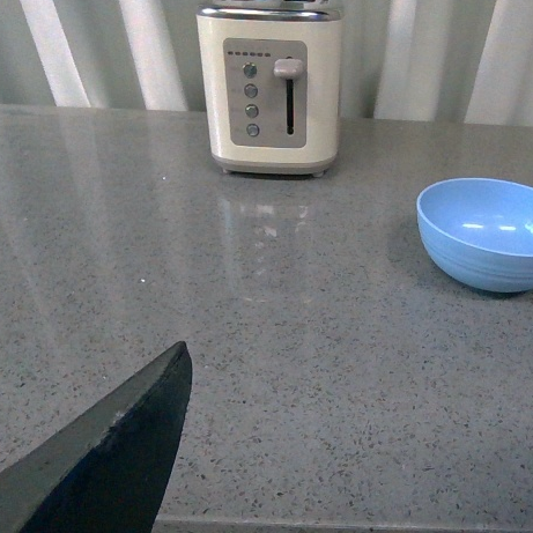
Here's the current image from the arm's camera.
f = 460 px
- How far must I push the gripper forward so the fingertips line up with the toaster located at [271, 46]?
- roughly 43.3 cm
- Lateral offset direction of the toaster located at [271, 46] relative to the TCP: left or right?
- left
